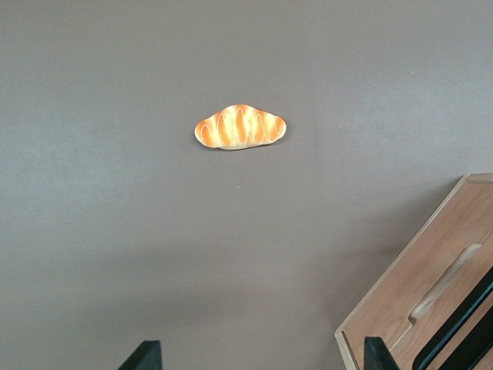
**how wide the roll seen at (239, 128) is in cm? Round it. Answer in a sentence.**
From the image, the width of the roll seen at (239, 128) is estimated at 6 cm.

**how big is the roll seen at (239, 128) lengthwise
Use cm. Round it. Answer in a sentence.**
The longest visible dimension of the roll seen at (239, 128) is 13 cm.

